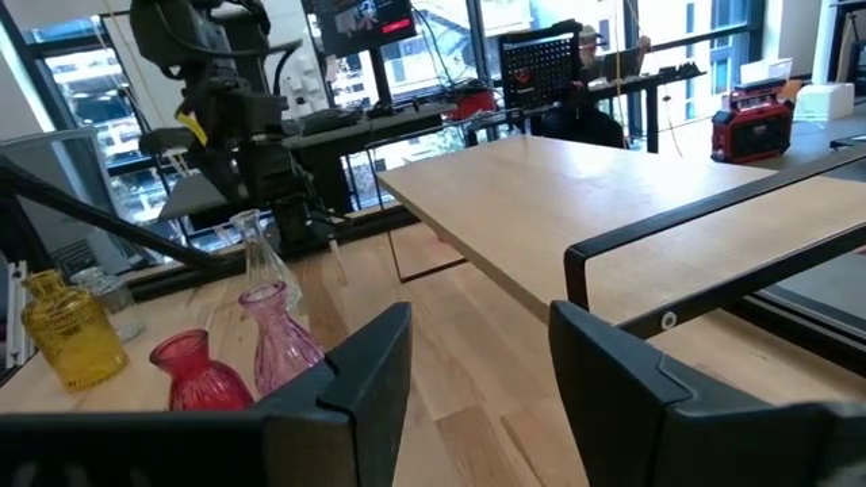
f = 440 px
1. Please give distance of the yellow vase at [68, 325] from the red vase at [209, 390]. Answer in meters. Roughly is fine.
Somewhere around 0.29 meters.
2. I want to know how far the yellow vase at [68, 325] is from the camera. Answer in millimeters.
Roughly 458 millimeters from the viewpoint.
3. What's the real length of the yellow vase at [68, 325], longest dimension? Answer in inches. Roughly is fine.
Estimated 5 inches.
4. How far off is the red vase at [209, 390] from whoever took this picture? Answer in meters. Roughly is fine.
0.30 meters or so.
